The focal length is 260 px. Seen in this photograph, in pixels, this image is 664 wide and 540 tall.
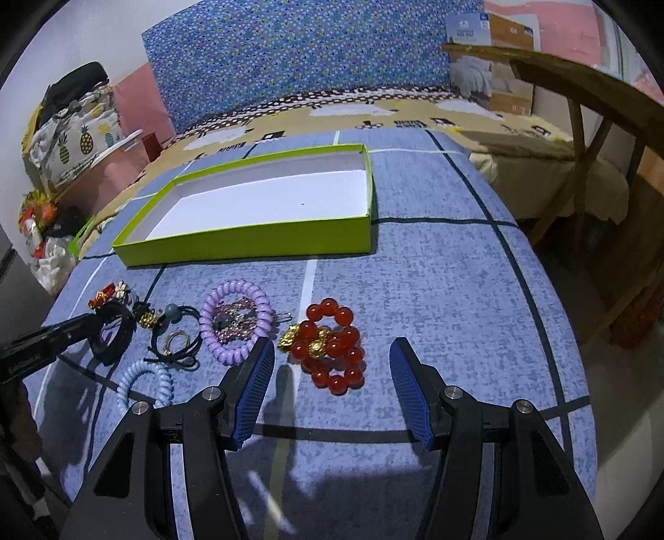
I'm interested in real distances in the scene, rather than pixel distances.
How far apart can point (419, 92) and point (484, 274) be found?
1363 millimetres

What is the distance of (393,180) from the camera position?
0.26 meters

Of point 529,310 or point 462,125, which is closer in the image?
point 529,310

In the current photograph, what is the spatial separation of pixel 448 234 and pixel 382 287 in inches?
3.05

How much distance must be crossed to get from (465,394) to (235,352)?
0.396 feet

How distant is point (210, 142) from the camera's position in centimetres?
81.1

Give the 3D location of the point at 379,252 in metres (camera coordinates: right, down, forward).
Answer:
(0.036, -0.020, 0.186)

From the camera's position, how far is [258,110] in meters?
1.08

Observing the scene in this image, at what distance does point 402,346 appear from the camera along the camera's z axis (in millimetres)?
105

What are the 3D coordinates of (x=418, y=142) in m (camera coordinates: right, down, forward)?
(0.134, -0.205, 0.330)

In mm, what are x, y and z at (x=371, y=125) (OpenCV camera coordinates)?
(121, -448, 644)

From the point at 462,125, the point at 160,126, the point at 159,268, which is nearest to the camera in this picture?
the point at 159,268

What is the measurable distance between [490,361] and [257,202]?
0.849ft

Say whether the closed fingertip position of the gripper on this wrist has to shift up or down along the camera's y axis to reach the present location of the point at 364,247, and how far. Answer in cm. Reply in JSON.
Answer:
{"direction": "up", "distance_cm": 5.9}

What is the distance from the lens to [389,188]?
24.5 cm

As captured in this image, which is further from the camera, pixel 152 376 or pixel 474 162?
pixel 474 162

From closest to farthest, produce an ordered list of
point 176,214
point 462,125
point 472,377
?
point 472,377
point 176,214
point 462,125

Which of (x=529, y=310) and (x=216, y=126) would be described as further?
(x=216, y=126)

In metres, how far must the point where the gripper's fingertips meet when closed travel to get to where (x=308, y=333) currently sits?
0.01

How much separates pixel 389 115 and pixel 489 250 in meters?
0.78

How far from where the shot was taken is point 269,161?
0.29m

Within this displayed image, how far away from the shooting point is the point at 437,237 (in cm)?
18.9

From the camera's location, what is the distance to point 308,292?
17.2 centimetres

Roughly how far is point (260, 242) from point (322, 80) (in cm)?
136.9

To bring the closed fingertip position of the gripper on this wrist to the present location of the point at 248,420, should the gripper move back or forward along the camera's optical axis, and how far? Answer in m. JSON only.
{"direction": "back", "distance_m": 0.054}

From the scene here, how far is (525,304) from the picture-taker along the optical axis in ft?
0.45

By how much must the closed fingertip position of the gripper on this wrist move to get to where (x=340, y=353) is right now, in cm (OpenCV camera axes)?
(0.4, 0.0, -0.7)
